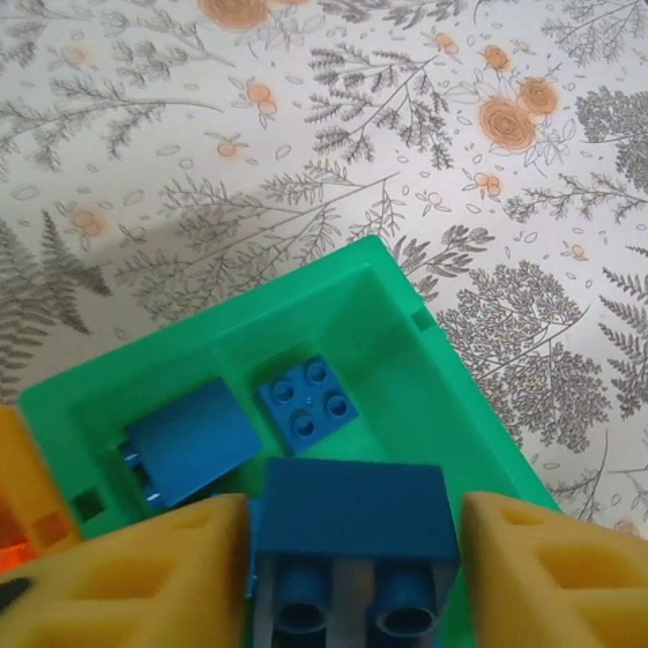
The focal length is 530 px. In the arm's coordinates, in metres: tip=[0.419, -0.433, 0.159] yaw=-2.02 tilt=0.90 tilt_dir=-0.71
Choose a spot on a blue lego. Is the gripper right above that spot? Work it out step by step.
Blue lego: pixel (355, 512)
Spot straight below the gripper: (356, 517)
Gap right in the picture ≈ -0.004 m
Gap up in the picture ≈ 0.000 m
Picture right, in the arm's axes = (cos(yaw), sin(yaw)) = (cos(-2.02), sin(-2.02)) = (-0.434, -0.901)
Picture up, in the arm's axes = (-sin(yaw), cos(yaw)) = (0.901, -0.434)
Move = gap right × picture right + gap up × picture up = -0.004 × (-0.434, -0.901) + 0.000 × (0.901, -0.434) = (0.002, 0.004) m
Target = tip + move = (0.419, -0.433) + (0.002, 0.004) = (0.421, -0.429) m
Distance to move = √(0.002² + 0.004²) = 0.004 m
Lined up (within 0.02 m)? 0.004 < 0.02, so yes
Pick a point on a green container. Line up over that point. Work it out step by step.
Green container: pixel (451, 393)
Spot straight below the gripper: (356, 517)
Gap right in the picture ≈ 0.051 m
Gap up in the picture ≈ 0.041 m
Picture right, in the arm's axes = (cos(yaw), sin(yaw)) = (cos(-2.02), sin(-2.02)) = (-0.434, -0.901)
Picture up, in the arm's axes = (-sin(yaw), cos(yaw)) = (0.901, -0.434)
Move = gap right × picture right + gap up × picture up = 0.051 × (-0.434, -0.901) + 0.041 × (0.901, -0.434) = (0.015, -0.064) m
Target = tip + move = (0.419, -0.433) + (0.015, -0.064) = (0.434, -0.497) m
Distance to move = √(0.015² + (-0.064)²) = 0.066 m
Already lined up (within 0.02 m)? 0.066 ≥ 0.02, so no
